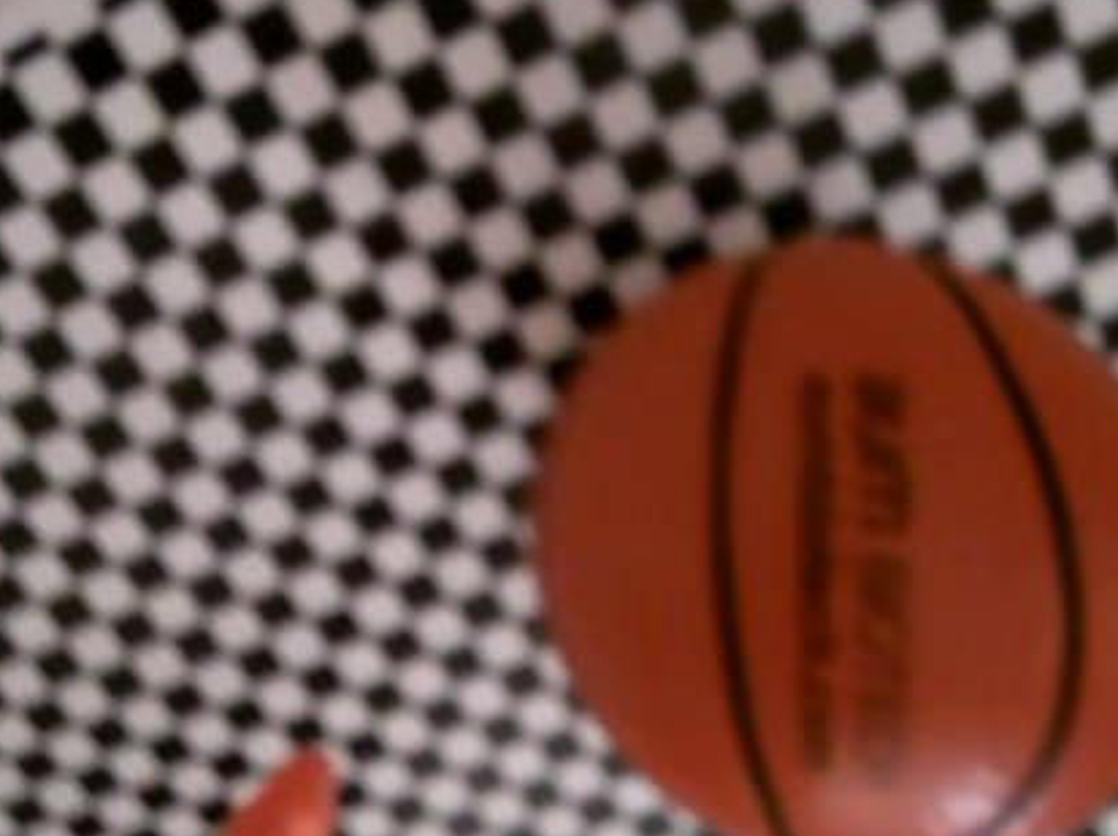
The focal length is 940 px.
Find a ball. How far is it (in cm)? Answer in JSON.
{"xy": [870, 539], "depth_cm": 7.2}
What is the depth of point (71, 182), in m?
0.12
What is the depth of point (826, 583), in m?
0.07
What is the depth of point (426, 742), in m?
0.15
